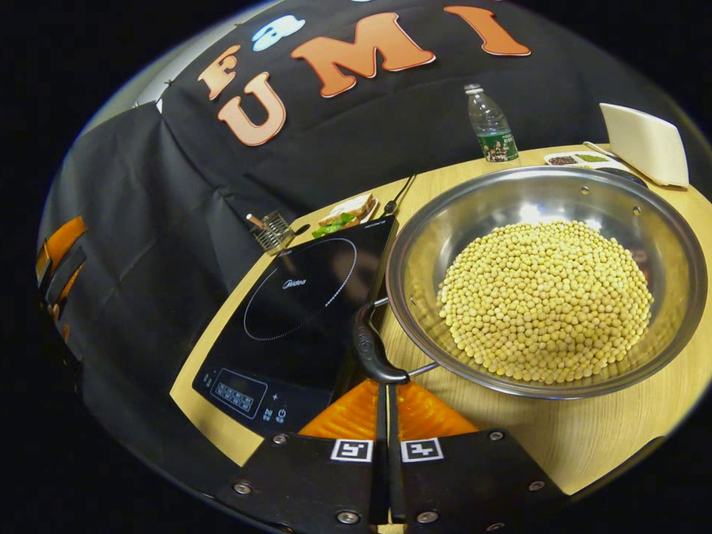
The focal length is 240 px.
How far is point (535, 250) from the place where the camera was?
0.17 m

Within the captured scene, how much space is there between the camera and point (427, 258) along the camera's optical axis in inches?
8.32

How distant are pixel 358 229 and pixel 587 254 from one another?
286 mm

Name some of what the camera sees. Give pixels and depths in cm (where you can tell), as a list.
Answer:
- black induction cooktop (294, 311): 25.6 cm
- small divided dish (575, 158)
- water bottle (490, 125)
- white box-like appliance (645, 149)
- glass holder (272, 231)
- steel pot (427, 222): 21.6 cm

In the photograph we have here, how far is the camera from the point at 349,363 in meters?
0.17

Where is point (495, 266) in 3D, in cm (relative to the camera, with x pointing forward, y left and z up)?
(19.1, -12.5, 0.0)

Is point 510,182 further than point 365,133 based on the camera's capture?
No

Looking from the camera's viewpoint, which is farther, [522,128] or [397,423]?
[522,128]

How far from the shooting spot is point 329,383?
0.16m

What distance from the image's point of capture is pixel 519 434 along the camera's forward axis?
3.61 inches

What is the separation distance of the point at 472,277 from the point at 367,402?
0.15 metres

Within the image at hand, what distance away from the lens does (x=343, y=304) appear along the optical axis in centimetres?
22.5

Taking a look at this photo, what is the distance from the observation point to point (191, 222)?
2.718ft

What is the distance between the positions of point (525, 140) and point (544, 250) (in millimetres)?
555

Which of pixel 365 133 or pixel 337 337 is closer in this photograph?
pixel 337 337

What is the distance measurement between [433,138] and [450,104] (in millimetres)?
132

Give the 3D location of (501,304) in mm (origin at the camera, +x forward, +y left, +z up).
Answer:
(163, -114, -34)

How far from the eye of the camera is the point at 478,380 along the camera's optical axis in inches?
3.62
